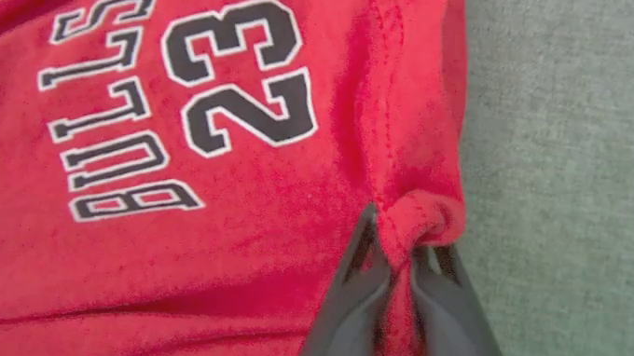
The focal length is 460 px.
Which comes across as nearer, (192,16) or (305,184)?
(305,184)

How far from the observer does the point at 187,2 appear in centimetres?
14.1

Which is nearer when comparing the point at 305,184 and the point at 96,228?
the point at 305,184

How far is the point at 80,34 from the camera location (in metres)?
0.15

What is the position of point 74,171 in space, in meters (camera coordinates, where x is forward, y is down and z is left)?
(0.142, -0.002, 0.068)

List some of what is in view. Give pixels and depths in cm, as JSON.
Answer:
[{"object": "lettering", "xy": [201, 123], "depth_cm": 13.1}]

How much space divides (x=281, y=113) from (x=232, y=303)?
52 mm

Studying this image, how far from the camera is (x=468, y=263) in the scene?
10.5 cm

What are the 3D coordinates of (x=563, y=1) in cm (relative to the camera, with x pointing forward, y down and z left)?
(10.9, -4.6, -6.3)

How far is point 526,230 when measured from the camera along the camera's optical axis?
102mm

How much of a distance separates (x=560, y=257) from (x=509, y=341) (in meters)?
0.02

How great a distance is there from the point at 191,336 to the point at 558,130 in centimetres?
10.8

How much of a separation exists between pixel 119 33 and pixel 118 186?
0.05 m

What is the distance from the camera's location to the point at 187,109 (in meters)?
0.13

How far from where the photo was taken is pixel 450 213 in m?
0.10

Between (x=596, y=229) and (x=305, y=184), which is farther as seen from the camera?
(x=305, y=184)

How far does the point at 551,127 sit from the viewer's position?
0.342 feet

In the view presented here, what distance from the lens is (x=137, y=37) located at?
5.63 inches
